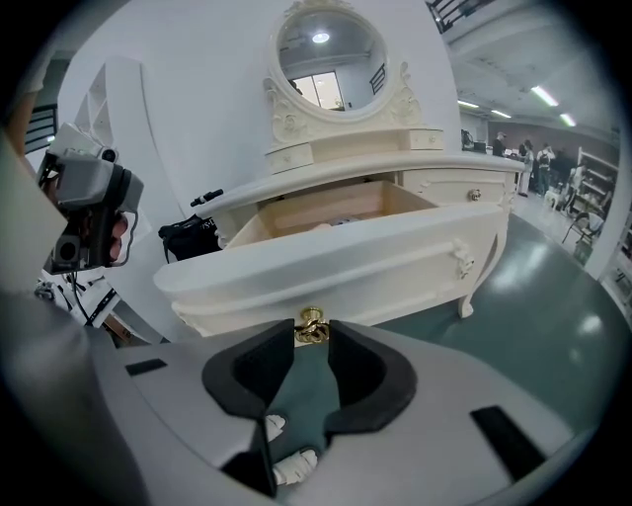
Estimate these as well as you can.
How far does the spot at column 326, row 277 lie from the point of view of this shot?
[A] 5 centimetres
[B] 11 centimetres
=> [B] 11 centimetres
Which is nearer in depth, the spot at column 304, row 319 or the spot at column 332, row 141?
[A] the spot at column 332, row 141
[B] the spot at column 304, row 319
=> [B] the spot at column 304, row 319
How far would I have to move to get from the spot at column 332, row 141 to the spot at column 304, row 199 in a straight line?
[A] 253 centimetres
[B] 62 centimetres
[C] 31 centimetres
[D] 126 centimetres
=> [C] 31 centimetres
